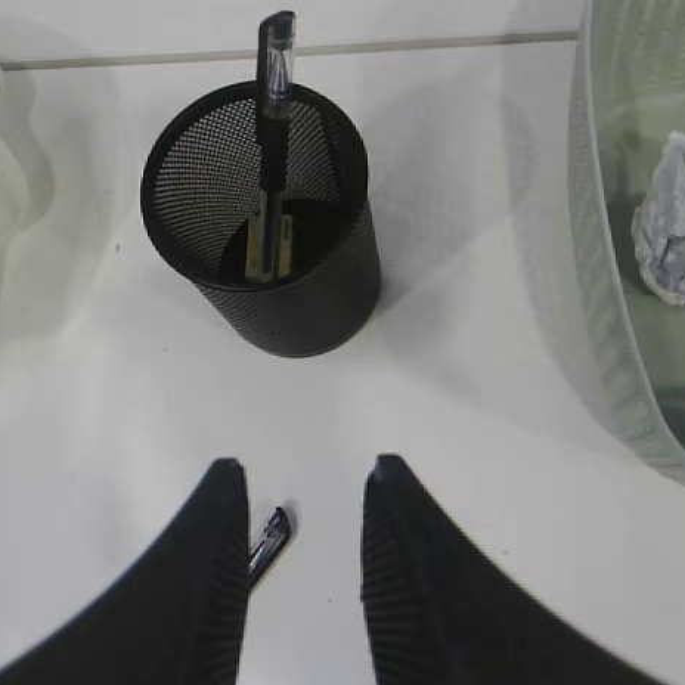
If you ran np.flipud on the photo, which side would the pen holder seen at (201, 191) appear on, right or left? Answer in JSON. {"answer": "left"}
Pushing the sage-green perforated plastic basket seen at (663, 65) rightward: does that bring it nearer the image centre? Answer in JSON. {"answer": "no"}
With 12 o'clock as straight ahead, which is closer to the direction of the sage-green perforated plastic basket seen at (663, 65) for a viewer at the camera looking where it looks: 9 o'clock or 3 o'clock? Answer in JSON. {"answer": "3 o'clock"}
